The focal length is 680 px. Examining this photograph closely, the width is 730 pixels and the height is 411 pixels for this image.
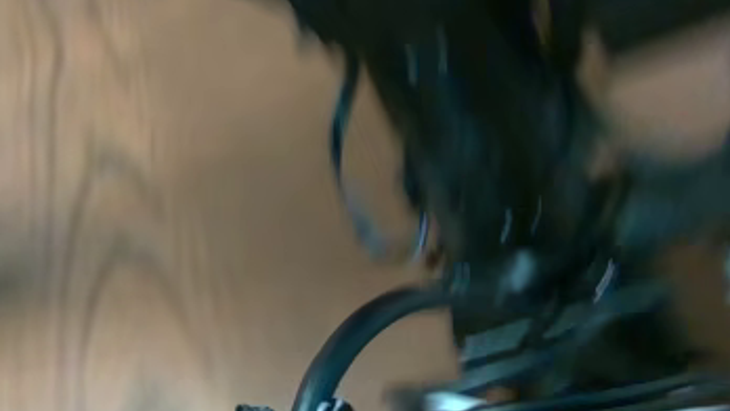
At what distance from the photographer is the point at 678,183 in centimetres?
22.6

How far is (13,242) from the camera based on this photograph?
0.451m

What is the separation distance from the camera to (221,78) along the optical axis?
1.675 feet

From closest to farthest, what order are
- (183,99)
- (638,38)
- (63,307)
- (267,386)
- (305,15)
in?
(305,15) < (638,38) < (267,386) < (63,307) < (183,99)

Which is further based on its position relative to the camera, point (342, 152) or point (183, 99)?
point (183, 99)

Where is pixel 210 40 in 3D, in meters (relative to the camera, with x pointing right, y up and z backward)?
(-0.126, 0.133, -0.542)

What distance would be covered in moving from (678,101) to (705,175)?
21.3cm

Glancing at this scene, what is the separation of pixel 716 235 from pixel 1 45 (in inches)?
23.92

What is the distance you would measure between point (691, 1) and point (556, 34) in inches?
1.24

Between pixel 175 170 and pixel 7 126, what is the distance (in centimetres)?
18.0

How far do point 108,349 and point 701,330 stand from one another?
0.313 metres

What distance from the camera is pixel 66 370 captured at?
38.2 cm

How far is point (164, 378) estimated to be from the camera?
0.369m

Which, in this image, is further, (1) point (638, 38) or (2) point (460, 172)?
(2) point (460, 172)

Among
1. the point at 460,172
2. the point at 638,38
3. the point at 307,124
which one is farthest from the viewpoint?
the point at 307,124

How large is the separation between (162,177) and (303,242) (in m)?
0.124

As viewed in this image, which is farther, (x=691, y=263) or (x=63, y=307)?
(x=63, y=307)

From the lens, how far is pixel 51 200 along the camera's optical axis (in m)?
0.468

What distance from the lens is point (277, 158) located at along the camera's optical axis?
0.451 m

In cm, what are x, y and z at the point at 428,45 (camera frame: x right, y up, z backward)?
(1.6, 4.1, -17.8)

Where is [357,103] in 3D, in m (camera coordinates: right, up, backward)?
(-0.007, 0.069, -0.467)

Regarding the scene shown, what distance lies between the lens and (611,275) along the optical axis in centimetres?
22.2

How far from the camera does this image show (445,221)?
0.221 meters
